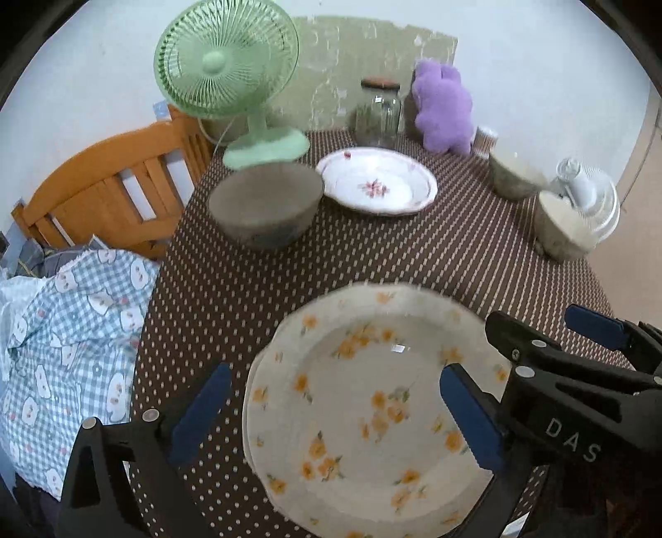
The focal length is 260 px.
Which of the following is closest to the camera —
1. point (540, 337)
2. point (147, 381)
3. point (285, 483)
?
point (540, 337)

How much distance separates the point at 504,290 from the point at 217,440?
1.117 feet

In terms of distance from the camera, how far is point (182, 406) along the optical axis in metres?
0.07

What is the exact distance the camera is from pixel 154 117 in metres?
0.37

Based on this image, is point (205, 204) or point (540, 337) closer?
point (540, 337)

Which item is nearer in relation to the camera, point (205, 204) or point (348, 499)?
point (348, 499)

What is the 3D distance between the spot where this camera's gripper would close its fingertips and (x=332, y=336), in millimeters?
58

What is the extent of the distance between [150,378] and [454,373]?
260 millimetres

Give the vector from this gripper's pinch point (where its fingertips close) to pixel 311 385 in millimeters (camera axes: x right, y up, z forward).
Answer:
(-16, -37, 47)

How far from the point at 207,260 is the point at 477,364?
0.30 metres

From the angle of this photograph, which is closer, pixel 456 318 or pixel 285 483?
pixel 285 483

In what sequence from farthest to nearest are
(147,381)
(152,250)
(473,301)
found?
(152,250)
(473,301)
(147,381)

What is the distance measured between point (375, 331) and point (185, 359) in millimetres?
180

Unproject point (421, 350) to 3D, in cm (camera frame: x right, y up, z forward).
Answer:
(7.1, -5.0, 19.2)

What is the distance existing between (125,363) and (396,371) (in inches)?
18.82

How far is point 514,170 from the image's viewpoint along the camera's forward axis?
1.190 ft

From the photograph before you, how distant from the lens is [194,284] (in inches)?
10.12

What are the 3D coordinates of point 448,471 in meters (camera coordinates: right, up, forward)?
(0.090, -0.143, 0.145)

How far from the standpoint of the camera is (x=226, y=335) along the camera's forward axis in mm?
225

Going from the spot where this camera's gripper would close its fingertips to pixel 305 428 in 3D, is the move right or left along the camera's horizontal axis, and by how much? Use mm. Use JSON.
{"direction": "left", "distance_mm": 20}

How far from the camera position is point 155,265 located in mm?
565

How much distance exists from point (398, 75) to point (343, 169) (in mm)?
305

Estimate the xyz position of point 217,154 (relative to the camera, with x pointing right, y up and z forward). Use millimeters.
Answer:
(-243, 280, 440)

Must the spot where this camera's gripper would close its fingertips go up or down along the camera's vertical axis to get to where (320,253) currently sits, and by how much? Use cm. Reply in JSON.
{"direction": "up", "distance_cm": 7.3}

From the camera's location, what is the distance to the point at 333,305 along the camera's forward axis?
0.649 ft

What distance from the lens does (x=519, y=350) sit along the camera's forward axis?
8.4cm

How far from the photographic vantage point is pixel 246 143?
0.41 metres
